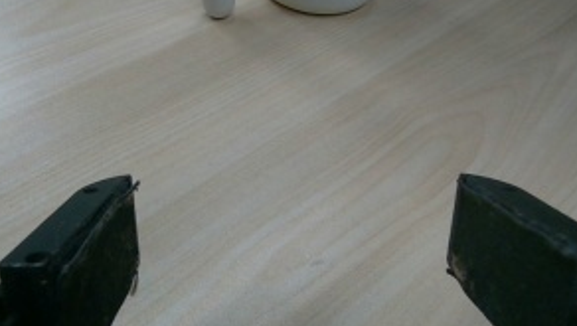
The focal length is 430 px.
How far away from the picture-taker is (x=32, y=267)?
0.06 meters

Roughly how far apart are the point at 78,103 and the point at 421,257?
0.15m

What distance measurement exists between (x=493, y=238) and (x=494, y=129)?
0.418 feet

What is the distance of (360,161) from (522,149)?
7.2 centimetres

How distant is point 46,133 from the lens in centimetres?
16.9

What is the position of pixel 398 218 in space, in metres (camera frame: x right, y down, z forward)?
(0.040, 0.020, 0.160)

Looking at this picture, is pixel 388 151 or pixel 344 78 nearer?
pixel 388 151

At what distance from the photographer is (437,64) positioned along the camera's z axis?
22.2cm

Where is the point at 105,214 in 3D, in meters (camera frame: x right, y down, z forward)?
(-0.035, 0.010, 0.081)

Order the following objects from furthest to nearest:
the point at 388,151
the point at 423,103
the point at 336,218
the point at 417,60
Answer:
1. the point at 417,60
2. the point at 423,103
3. the point at 388,151
4. the point at 336,218

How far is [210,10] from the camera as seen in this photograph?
226mm

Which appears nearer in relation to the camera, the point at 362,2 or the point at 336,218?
the point at 336,218

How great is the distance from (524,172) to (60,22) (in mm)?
232

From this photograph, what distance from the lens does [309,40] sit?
22.6 centimetres

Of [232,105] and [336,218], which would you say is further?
[232,105]

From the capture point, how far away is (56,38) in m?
0.21

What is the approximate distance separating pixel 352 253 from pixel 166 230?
2.54 inches

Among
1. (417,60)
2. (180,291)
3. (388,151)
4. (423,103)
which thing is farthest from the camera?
(417,60)

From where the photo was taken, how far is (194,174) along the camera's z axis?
163mm

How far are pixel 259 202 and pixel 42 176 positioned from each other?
0.08 m

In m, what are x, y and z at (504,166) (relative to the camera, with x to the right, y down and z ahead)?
(0.088, 0.002, 0.181)

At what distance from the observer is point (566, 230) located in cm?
7.2

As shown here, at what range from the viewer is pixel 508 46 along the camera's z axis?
0.780ft
